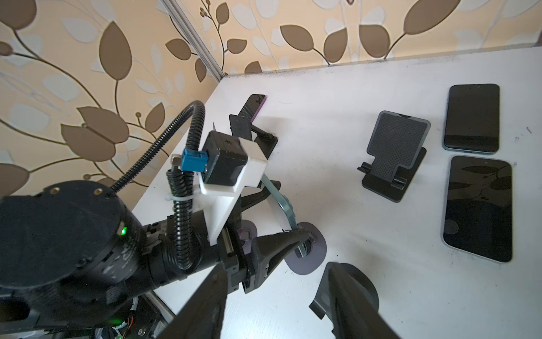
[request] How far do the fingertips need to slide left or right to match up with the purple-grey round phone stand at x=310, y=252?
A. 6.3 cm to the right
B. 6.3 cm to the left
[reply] A
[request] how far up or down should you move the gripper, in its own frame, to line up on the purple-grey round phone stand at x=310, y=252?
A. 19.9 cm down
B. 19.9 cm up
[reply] A
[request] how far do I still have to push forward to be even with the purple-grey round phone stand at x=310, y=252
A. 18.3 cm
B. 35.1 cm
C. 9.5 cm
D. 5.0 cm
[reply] A
